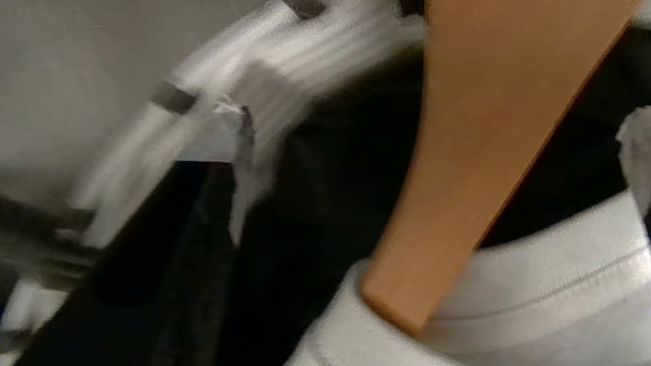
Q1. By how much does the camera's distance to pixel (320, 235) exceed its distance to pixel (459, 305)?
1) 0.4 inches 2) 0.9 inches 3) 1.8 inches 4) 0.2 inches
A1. 2

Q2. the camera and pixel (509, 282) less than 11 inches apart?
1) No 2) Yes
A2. 2

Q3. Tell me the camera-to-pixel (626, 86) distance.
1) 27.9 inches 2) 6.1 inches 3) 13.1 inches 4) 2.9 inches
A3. 2

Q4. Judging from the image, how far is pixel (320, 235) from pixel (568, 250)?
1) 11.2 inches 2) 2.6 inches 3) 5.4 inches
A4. 2

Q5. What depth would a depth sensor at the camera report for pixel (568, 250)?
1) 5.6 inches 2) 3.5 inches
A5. 1

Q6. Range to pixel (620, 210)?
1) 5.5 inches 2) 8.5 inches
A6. 1

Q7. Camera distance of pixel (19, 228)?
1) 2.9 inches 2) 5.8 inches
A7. 2

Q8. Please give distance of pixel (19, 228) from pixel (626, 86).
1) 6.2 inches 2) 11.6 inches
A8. 1

